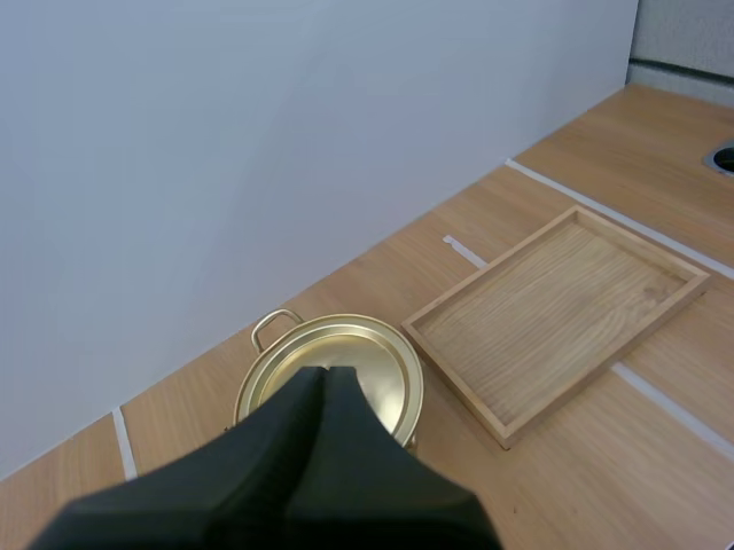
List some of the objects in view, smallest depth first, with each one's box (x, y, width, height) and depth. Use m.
gold metal pot: [233, 309, 190, 138]; 0.383 m
wooden tray: [403, 207, 307, 241]; 0.447 m

